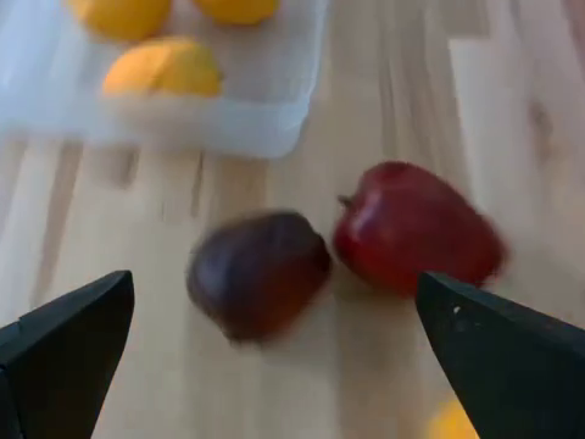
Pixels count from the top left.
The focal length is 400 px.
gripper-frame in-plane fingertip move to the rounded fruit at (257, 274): Left 0.004 m, down 0.031 m.
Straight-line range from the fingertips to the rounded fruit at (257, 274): 0.076 m.
